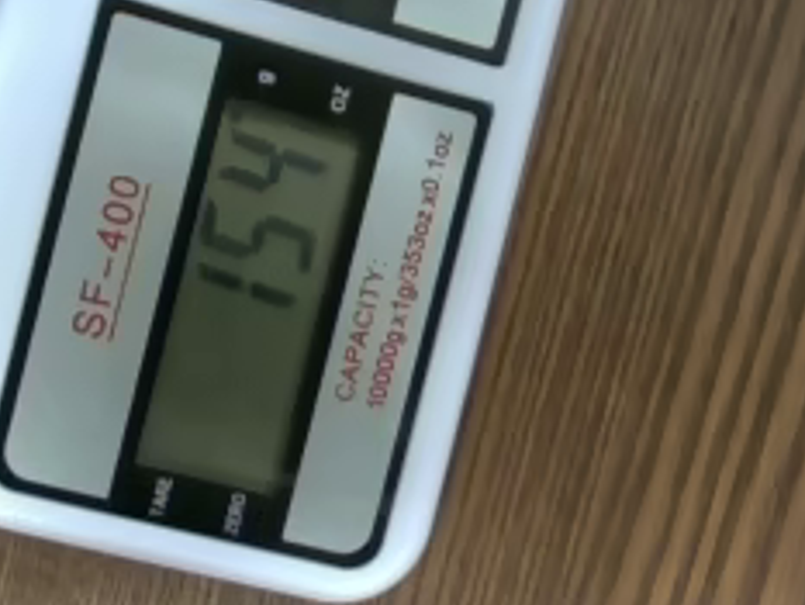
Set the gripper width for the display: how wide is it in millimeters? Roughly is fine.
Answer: 21
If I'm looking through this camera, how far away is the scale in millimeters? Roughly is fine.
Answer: 150
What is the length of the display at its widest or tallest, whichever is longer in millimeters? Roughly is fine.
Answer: 51
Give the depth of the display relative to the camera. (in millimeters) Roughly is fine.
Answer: 154
